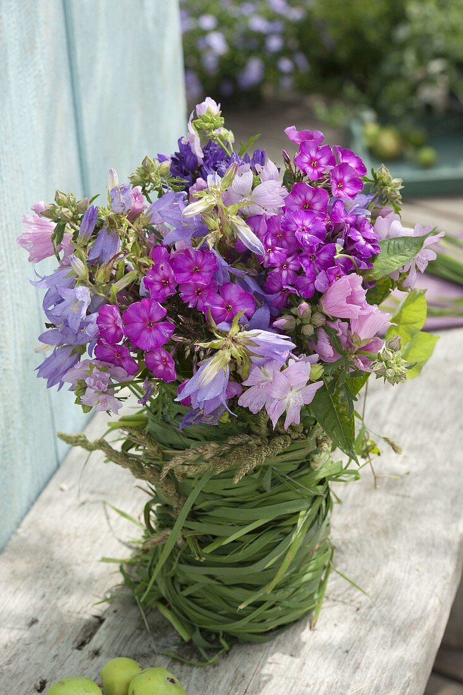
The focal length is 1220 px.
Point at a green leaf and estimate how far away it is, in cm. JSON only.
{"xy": [336, 419], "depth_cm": 80.9}
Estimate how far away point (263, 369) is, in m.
0.752
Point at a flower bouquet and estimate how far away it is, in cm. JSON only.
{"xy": [232, 356], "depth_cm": 75.5}
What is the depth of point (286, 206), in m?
0.774
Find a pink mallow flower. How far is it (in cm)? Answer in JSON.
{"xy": [399, 230], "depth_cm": 81.4}
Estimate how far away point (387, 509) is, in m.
1.081
